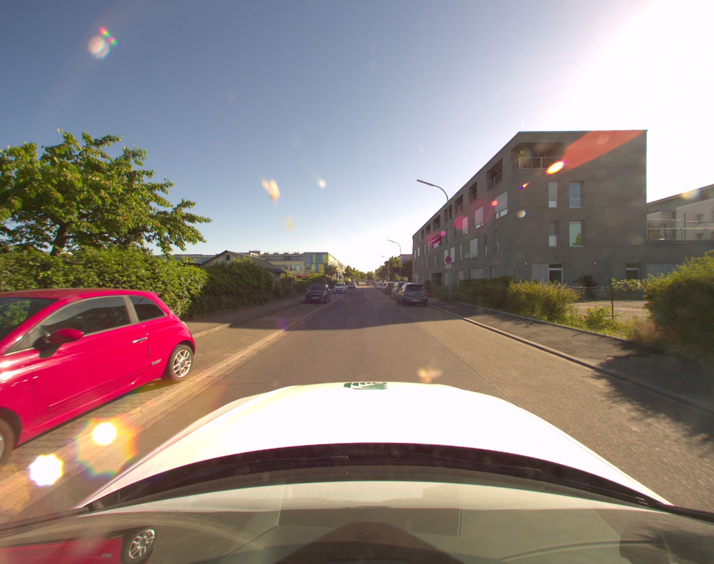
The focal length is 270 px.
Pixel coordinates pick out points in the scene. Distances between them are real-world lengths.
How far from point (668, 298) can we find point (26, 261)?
1292 centimetres

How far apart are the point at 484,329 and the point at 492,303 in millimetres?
6796

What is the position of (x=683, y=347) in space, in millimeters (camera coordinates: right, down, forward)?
(6400, 1322, 5325)

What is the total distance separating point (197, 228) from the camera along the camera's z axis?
1015 centimetres

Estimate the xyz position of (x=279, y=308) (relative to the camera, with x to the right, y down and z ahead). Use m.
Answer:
(-4.47, 1.51, 14.47)

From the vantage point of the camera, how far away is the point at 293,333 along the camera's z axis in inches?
320

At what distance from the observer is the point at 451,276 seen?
4516cm

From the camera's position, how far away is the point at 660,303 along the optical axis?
5.63 meters

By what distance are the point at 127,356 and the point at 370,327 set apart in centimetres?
654

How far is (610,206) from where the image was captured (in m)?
24.5

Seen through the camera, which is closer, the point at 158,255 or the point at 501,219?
the point at 158,255

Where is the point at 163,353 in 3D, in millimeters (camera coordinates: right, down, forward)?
(-2873, 1036, 3860)

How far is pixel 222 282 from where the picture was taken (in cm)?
1172

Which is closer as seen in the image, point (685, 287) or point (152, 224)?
point (685, 287)

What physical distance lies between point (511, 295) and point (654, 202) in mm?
52886

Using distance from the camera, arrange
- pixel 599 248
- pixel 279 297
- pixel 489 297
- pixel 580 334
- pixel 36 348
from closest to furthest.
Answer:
pixel 36 348 < pixel 580 334 < pixel 489 297 < pixel 279 297 < pixel 599 248

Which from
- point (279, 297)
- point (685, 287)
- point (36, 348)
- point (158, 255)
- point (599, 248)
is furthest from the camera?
point (599, 248)

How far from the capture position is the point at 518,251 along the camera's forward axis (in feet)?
82.3

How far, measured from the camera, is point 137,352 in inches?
134

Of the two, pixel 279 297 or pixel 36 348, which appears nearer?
pixel 36 348

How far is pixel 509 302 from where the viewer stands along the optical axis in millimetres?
13503

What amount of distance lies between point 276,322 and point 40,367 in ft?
26.4

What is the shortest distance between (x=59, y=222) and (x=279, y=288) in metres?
13.0
